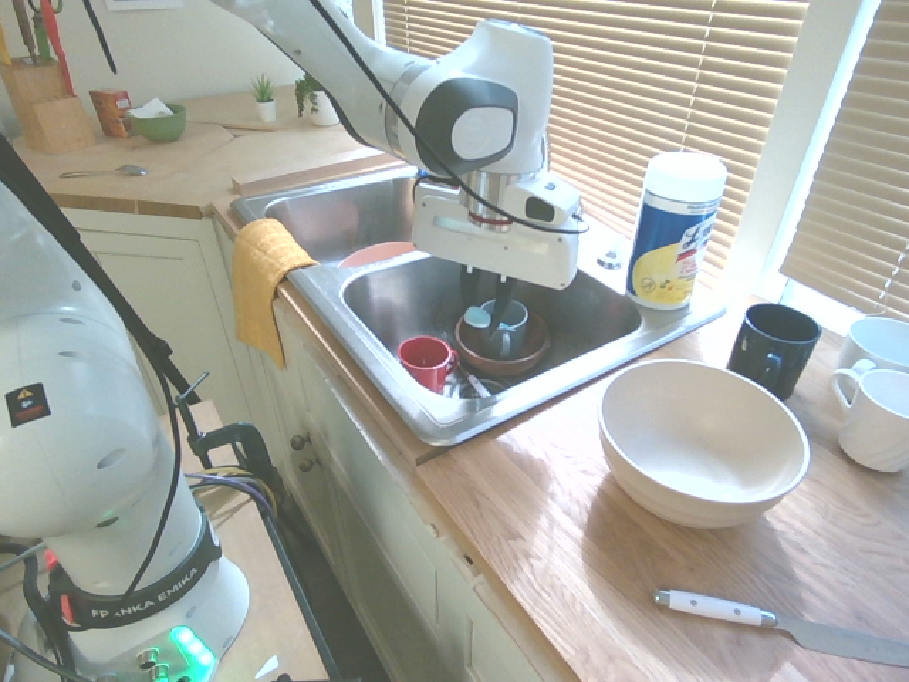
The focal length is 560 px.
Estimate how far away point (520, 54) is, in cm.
49.4
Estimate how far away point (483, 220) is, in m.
0.601
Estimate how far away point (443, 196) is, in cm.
62.7
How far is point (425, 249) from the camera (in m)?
0.672
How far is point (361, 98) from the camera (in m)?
0.520
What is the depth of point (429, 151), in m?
0.478
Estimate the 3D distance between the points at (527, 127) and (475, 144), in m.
0.076
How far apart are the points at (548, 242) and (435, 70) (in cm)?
21.0
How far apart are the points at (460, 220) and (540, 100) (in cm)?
15.9
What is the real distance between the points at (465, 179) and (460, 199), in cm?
2.6
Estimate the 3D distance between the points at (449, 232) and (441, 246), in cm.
2.3
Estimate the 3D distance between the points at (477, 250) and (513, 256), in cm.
4.3
